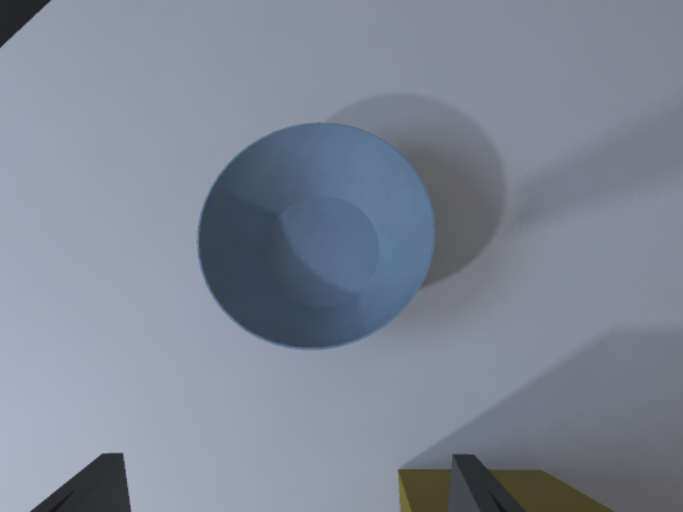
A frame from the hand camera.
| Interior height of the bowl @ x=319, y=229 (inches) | 1.4 in |
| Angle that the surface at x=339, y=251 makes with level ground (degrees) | 0 degrees |
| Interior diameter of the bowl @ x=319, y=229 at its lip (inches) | 4.4 in |
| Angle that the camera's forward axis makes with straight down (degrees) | 17 degrees |
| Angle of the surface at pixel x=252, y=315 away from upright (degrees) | 32 degrees |
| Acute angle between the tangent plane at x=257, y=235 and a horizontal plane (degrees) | 49 degrees |
